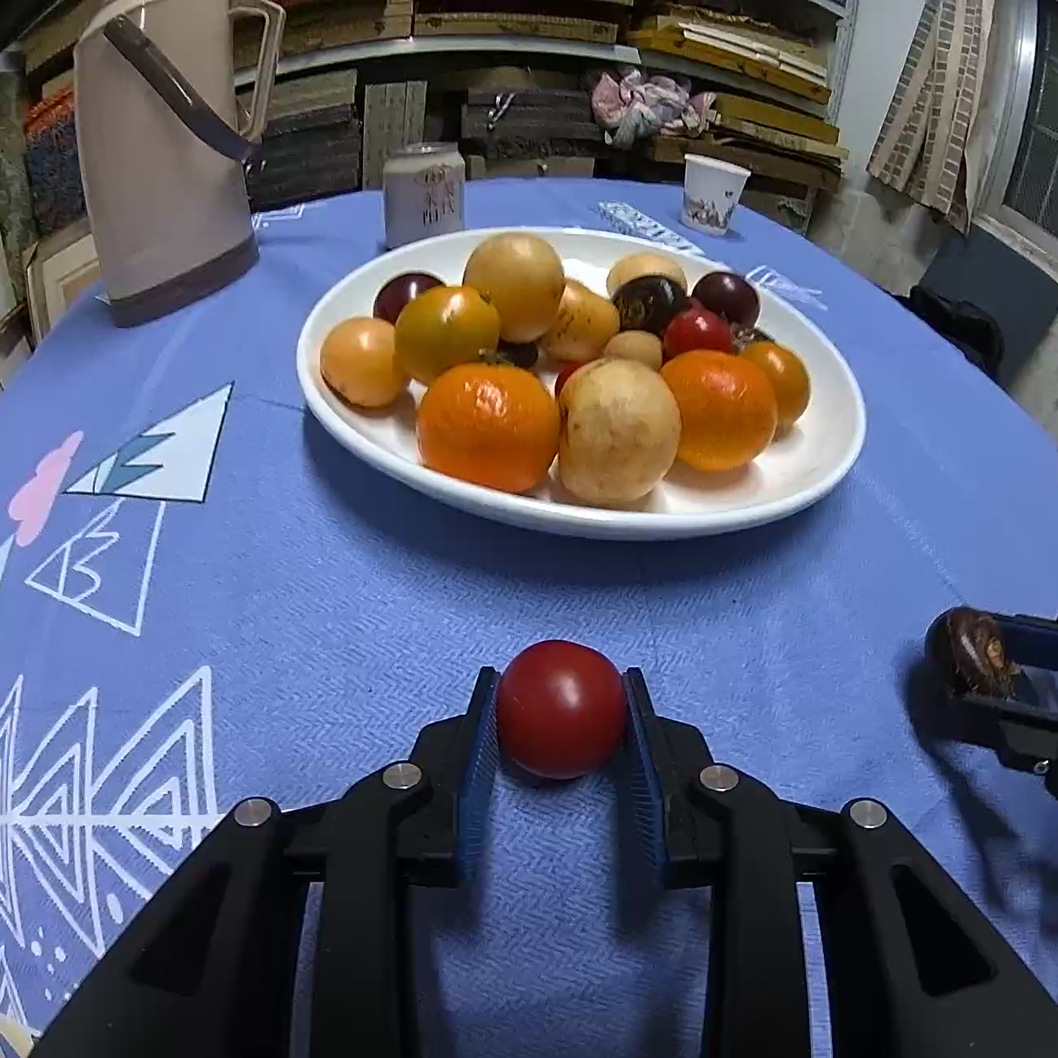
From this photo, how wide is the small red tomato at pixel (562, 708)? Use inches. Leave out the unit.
1.1
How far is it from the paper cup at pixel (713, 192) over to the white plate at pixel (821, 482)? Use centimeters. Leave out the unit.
44.4
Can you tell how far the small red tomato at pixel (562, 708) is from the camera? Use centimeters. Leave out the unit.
10.0
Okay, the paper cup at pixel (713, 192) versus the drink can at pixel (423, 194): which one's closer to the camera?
drink can
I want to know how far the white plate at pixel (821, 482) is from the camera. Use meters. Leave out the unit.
0.149
